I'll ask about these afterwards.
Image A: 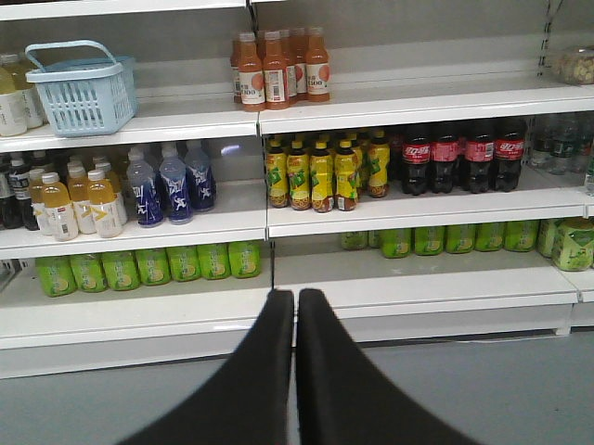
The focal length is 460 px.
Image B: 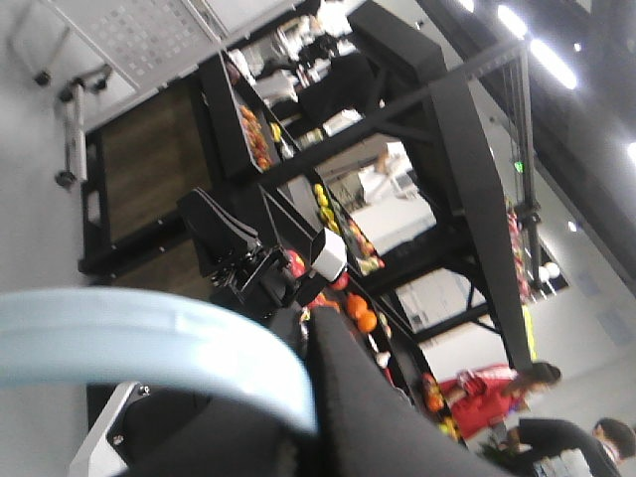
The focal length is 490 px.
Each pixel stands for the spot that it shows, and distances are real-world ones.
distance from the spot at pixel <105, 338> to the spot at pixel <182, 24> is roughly 2.0 m
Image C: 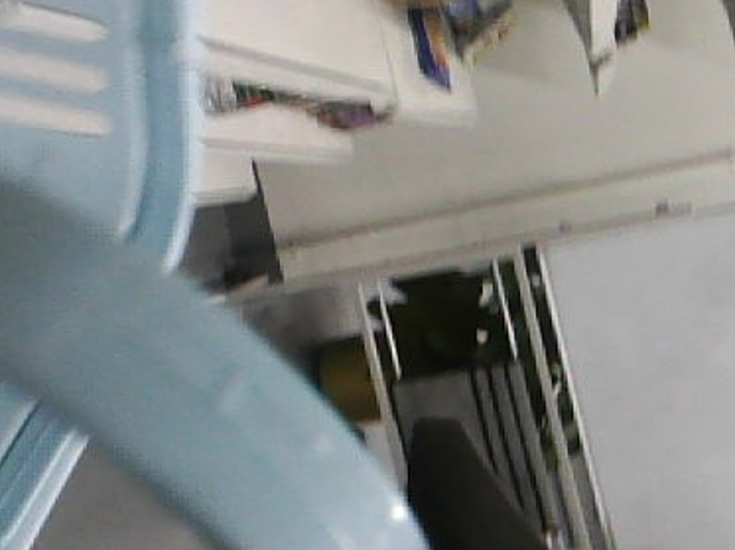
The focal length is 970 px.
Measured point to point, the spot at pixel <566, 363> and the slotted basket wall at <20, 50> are 1.9 m apart.
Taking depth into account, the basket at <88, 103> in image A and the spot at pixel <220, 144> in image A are 0.5 m apart.
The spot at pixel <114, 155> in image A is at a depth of 1.4 m.
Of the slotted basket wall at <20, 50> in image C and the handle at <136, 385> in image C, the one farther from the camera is the slotted basket wall.
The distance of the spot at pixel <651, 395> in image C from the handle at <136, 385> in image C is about 2.1 m.
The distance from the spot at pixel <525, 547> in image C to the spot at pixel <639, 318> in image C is 2.0 m.
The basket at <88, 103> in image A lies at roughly 1.1 m from the camera.
